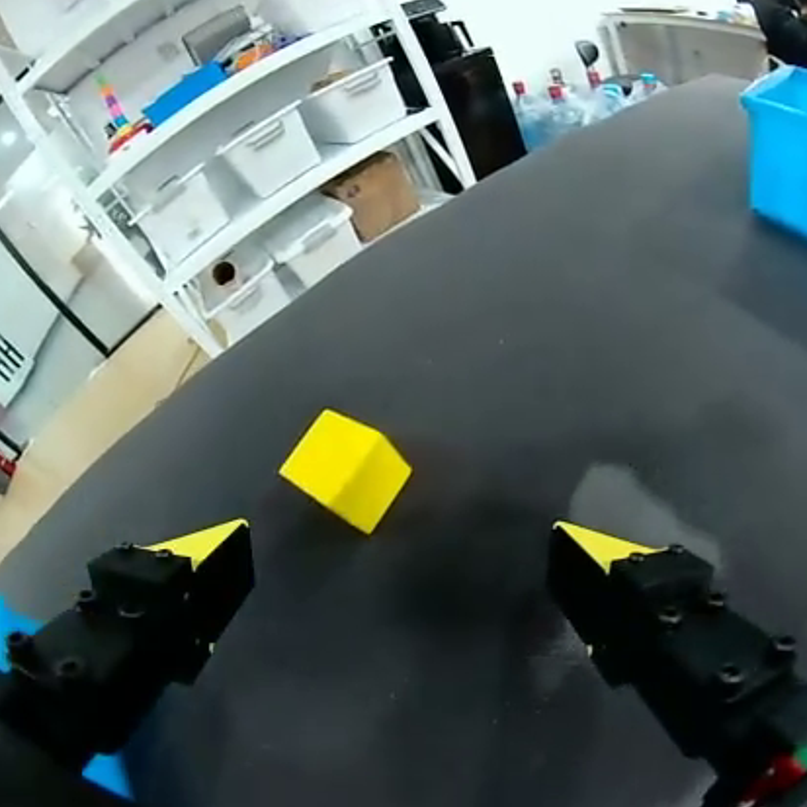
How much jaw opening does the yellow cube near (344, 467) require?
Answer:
It's about 0.040 meters across.
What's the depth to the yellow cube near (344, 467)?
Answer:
I'd estimate 0.134 meters.
